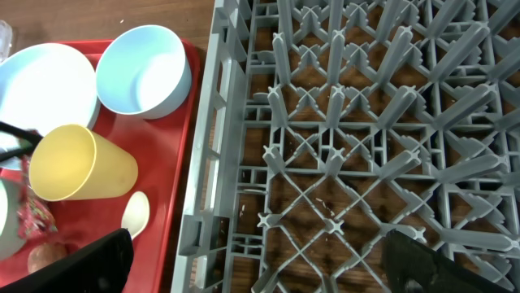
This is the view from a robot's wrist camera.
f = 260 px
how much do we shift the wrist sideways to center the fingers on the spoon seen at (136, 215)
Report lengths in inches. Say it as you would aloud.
Left by six inches
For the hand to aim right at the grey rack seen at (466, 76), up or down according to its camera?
Up
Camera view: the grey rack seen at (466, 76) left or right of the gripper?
Right
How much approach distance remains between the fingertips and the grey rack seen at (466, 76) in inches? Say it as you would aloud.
Eight inches
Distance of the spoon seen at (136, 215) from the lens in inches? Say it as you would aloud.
Twelve inches
